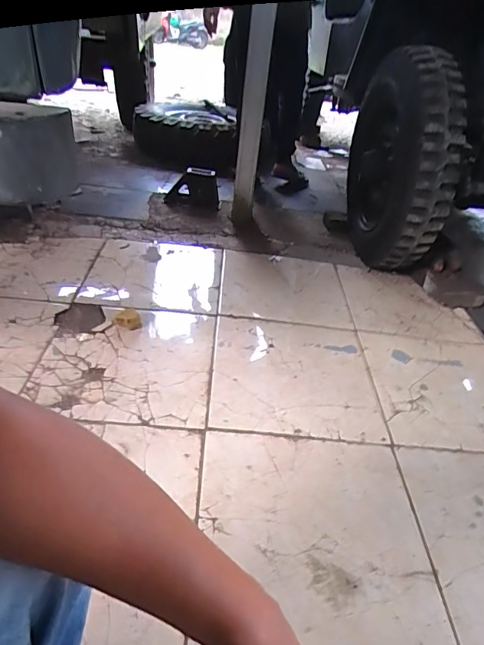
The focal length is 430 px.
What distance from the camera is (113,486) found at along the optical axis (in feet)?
0.826

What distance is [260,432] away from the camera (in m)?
0.918

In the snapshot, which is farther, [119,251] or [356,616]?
[119,251]

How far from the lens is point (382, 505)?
817 mm

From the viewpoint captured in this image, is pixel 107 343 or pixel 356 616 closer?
pixel 356 616

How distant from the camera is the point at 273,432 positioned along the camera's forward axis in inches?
36.24

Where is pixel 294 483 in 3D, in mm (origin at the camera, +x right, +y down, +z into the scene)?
(100, 308, 826)

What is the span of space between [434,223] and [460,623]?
3.198ft

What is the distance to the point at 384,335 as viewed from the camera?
1.264m

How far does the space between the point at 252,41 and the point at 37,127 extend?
1150mm

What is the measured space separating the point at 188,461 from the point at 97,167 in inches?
63.26

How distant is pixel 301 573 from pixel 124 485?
1.837 feet

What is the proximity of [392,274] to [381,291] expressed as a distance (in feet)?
0.523

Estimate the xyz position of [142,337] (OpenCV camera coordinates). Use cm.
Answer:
(-25.9, 3.9, 112.2)

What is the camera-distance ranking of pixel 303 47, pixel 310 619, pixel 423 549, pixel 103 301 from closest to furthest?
pixel 310 619 → pixel 423 549 → pixel 103 301 → pixel 303 47

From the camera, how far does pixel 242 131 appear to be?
1.492 meters

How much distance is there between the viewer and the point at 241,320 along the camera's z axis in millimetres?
1234

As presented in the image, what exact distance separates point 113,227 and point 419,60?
1.084 m

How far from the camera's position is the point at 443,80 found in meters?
1.141

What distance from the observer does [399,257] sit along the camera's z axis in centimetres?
137.2

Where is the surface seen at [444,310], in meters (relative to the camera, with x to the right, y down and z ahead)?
(0.659, -0.039, 1.408)

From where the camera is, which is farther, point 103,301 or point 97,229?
point 97,229

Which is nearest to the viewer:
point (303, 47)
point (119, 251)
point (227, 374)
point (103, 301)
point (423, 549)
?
point (423, 549)
